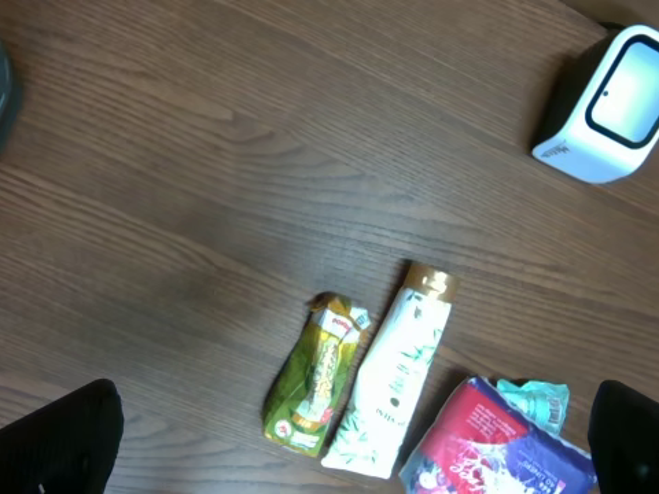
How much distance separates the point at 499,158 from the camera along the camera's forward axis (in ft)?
1.47

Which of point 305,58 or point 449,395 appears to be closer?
point 305,58

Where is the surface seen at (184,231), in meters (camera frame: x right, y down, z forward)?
(-0.130, -0.014, 0.407)

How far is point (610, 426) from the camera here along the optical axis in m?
0.08

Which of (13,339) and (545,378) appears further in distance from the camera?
(545,378)

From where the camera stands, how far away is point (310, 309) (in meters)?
0.41

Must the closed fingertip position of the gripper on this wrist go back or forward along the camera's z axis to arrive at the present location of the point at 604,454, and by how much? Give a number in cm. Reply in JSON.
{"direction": "back", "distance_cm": 1.8}

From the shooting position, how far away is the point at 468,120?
44.3 centimetres

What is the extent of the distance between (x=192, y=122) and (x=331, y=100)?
12.9cm

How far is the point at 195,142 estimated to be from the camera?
407 mm

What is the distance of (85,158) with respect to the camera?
0.39 metres

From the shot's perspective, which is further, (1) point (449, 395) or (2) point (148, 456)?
(1) point (449, 395)

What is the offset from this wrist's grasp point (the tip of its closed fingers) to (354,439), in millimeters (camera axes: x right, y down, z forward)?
(20, 144, 314)

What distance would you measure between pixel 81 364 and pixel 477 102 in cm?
44.6

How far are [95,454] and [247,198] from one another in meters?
0.34

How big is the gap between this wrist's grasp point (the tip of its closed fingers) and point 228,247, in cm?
33.4

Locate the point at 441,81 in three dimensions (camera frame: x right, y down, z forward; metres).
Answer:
(0.111, -0.165, 0.438)

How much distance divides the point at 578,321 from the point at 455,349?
0.474 feet

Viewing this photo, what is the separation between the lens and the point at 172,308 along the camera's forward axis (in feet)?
1.34

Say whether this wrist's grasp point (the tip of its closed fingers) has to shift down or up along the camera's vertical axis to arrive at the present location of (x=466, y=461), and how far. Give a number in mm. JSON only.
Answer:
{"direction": "down", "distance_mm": 153}

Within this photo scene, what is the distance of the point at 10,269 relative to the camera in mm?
388

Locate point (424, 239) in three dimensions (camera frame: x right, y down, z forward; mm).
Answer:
(95, -8, 440)

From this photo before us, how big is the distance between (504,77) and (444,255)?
0.19m

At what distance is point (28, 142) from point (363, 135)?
292 millimetres

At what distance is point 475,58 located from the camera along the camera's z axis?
0.44m
